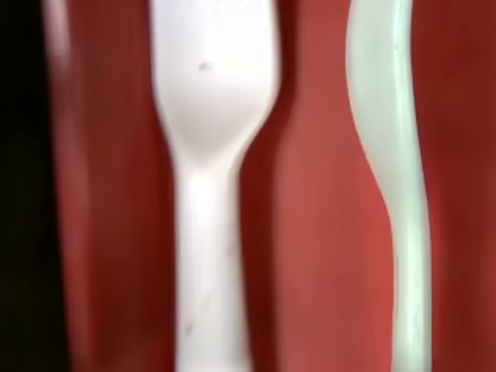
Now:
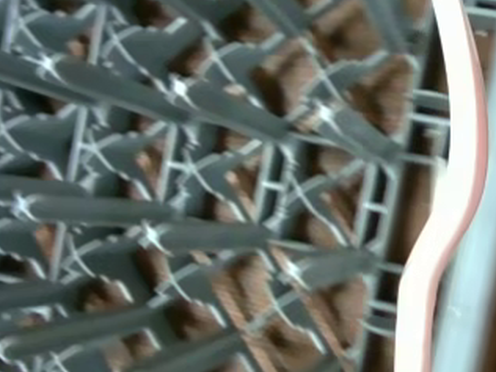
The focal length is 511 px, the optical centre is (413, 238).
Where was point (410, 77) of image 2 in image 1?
out of view
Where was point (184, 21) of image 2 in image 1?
out of view
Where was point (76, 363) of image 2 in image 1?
out of view
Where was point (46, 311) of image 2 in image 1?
out of view
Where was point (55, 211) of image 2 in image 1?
out of view
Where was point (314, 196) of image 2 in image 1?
out of view
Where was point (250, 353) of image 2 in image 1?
out of view
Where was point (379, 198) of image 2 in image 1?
out of view
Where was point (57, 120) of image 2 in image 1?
out of view
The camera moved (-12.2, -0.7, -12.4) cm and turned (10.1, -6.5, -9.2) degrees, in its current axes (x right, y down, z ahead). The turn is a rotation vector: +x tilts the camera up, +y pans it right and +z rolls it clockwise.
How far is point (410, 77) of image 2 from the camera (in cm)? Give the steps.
Match in image 1: out of view, so can't triangulate
Depth by eye ≈ 23.9 cm
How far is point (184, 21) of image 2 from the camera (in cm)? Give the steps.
Match in image 1: out of view, so can't triangulate
Depth by eye ≈ 24.9 cm
